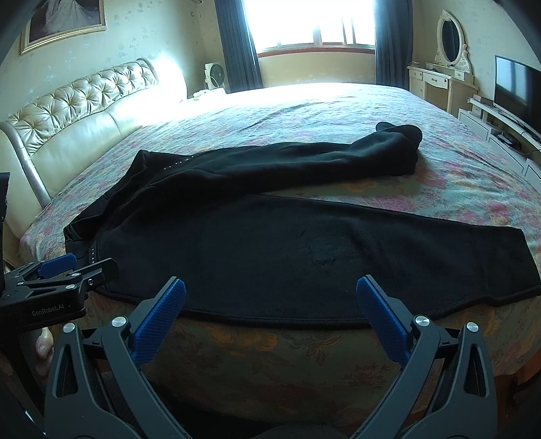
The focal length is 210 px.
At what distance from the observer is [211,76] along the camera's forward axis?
215.7 cm

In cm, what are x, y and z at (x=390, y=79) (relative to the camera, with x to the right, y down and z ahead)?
(166.4, -194.2, 208.2)

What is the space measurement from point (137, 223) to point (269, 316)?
0.266m

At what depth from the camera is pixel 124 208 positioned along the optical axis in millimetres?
329

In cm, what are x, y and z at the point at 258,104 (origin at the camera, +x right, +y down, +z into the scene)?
(-6.2, -53.8, 88.3)

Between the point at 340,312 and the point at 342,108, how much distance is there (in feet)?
2.437

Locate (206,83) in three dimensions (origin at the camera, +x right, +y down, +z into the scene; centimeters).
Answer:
(-84.4, -175.7, 222.7)

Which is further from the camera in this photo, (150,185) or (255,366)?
(150,185)

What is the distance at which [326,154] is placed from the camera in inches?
14.47

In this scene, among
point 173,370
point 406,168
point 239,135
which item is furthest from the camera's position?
point 239,135

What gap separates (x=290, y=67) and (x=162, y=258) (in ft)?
10.399

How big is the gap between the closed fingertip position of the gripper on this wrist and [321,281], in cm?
8.7

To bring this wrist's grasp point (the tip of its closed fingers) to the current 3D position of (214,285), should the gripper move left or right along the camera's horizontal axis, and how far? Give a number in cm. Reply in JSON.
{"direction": "left", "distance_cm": 6.2}

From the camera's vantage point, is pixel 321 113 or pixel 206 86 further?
pixel 206 86

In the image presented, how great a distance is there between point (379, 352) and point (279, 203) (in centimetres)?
22.6

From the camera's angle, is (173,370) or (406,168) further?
(406,168)

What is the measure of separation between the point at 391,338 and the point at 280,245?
0.587ft

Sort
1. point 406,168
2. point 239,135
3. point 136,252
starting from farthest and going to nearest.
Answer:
point 239,135
point 406,168
point 136,252

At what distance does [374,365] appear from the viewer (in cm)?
13.3

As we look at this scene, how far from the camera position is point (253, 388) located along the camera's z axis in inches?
5.59

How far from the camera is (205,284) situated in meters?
0.210

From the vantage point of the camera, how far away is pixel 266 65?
2.467 m

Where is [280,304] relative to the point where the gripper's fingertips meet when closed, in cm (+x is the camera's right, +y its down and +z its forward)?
(0.7, 4.4, 5.5)

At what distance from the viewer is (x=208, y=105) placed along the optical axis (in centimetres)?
112.2

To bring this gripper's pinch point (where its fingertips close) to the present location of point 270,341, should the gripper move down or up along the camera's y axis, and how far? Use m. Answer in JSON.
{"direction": "down", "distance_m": 0.074}

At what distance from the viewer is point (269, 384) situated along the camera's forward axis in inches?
5.59

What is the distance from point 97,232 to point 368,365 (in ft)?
1.562
